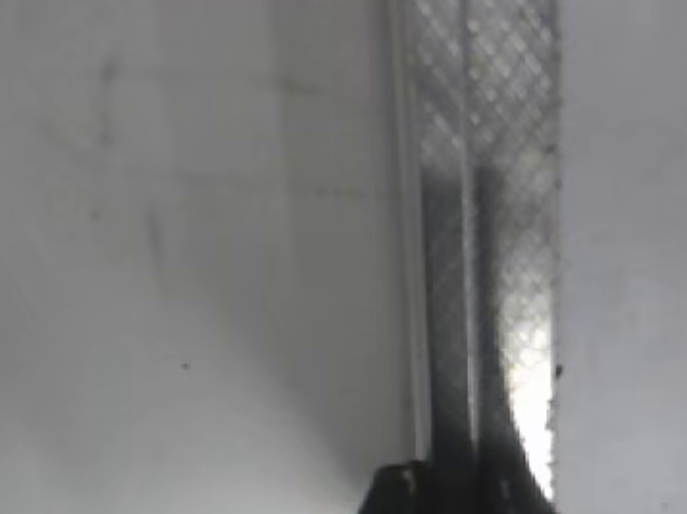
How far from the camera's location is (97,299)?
0.391 feet

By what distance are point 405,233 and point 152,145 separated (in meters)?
0.03

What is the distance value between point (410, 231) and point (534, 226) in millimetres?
15

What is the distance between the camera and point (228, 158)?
115 mm

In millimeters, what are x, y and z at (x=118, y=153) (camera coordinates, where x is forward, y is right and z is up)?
(114, -26, 12)

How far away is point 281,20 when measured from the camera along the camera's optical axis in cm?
11.0

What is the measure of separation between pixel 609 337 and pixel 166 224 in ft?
0.19

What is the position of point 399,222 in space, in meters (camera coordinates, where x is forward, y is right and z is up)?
(0.118, 0.007, 0.004)

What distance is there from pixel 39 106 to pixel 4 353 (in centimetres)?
3.1

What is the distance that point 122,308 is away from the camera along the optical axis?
0.12 meters

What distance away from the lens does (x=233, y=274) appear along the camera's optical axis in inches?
4.70

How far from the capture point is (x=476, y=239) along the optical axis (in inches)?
4.48

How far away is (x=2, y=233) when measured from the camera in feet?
0.38

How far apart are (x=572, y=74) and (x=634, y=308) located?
0.102 ft

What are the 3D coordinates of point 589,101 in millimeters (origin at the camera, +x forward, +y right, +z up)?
(111, 29, 18)

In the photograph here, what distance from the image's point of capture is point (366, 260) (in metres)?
0.12

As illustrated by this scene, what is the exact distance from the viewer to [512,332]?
117mm
